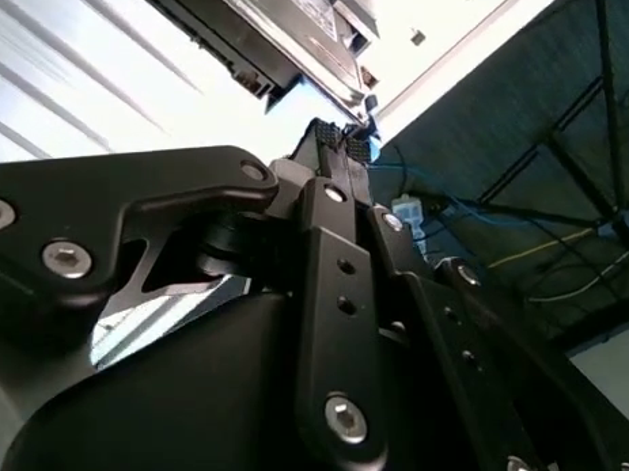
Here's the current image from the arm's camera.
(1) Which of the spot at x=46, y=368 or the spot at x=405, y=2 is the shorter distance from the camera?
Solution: The spot at x=46, y=368
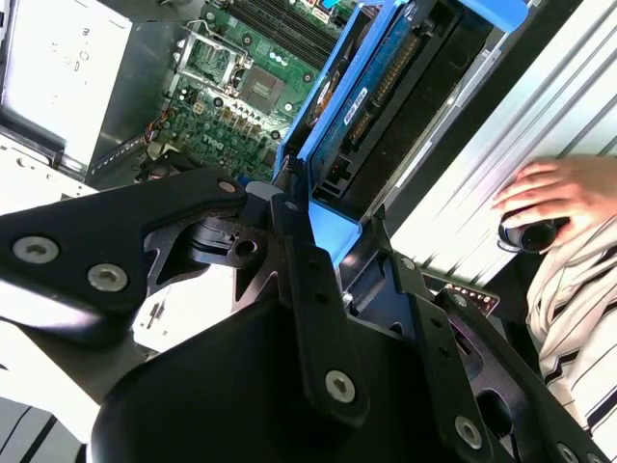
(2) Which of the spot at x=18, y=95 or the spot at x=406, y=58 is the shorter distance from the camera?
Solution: The spot at x=406, y=58
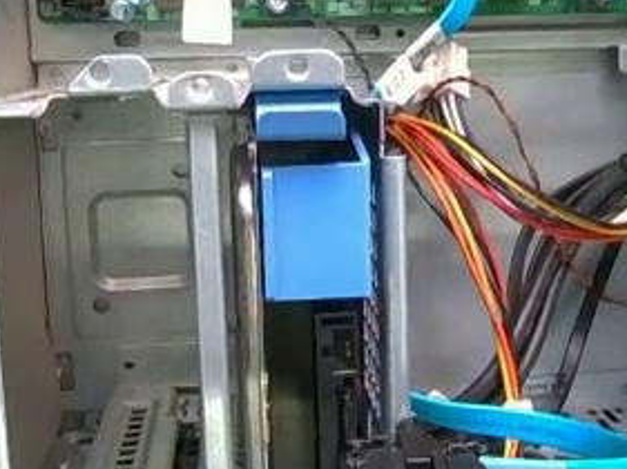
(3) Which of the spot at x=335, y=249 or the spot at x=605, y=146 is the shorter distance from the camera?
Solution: The spot at x=335, y=249
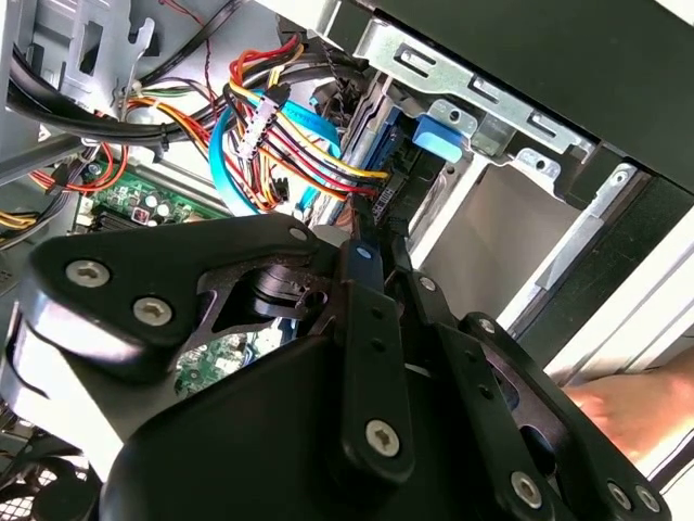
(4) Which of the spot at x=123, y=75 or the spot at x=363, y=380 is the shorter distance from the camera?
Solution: The spot at x=363, y=380
